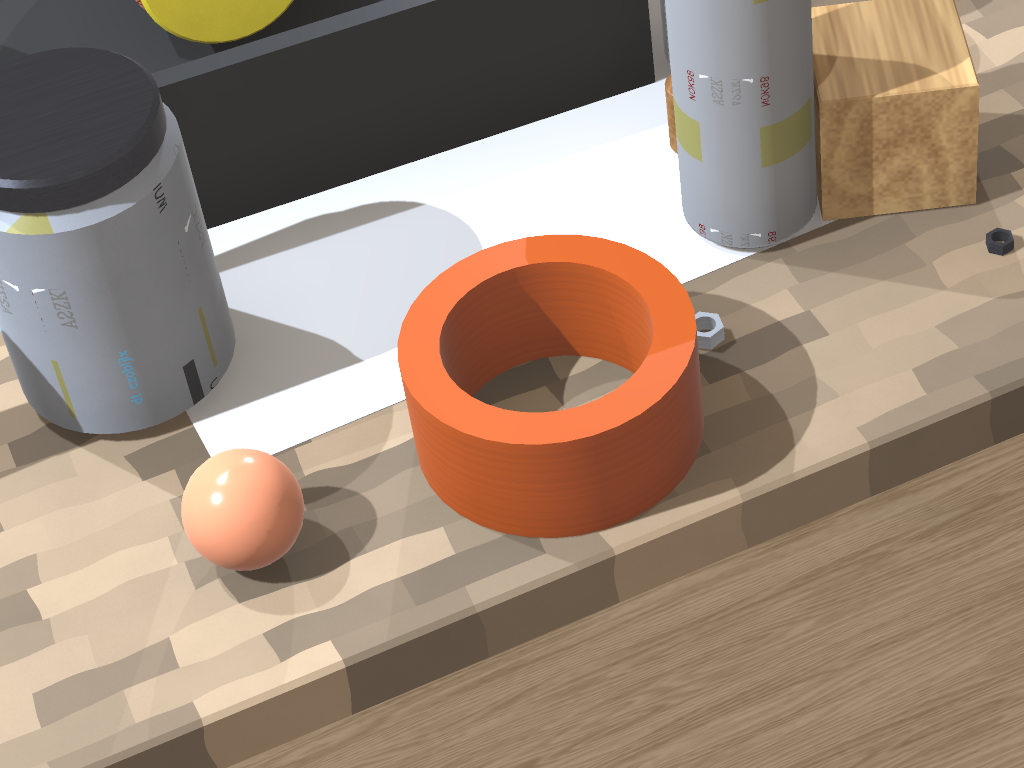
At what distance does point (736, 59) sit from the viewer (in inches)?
33.48

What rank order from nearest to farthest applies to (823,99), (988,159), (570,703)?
(823,99) → (988,159) → (570,703)

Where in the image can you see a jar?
(103, 247)

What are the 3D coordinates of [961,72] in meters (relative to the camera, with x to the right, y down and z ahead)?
(0.169, -0.117, 0.887)

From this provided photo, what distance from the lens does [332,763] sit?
5.063 ft

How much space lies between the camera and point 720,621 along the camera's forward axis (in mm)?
1589

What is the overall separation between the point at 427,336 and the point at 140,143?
0.396 ft

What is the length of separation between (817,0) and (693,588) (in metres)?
0.659

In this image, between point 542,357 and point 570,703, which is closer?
point 542,357

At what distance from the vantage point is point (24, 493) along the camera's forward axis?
872 mm

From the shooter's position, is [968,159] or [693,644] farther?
[693,644]

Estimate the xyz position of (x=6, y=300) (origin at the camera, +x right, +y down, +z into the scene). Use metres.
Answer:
(-0.181, -0.030, 0.844)

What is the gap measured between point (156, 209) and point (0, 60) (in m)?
0.271

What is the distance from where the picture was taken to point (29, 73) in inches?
33.17

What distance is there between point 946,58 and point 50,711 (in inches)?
16.09

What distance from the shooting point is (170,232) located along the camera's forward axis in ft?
2.745

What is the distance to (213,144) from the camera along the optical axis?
940mm

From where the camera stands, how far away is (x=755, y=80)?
857 millimetres
